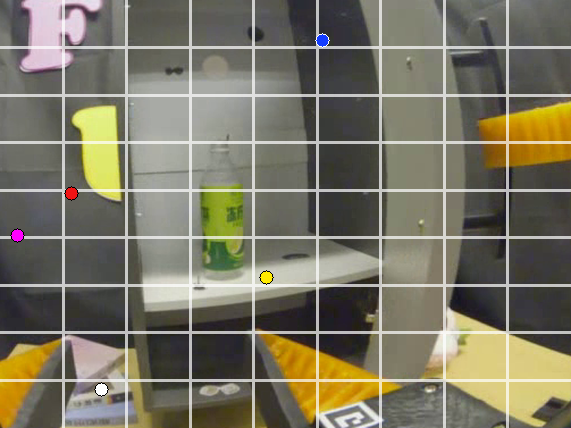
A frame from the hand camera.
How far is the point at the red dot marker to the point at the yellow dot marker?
Approximately 0.727 m
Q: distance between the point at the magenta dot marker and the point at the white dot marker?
Approximately 0.602 m
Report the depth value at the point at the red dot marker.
Approximately 0.935 m
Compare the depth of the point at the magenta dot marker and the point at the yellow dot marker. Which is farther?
The point at the magenta dot marker
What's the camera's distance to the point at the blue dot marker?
Approximately 0.662 m
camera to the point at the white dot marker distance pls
Approximately 0.628 m
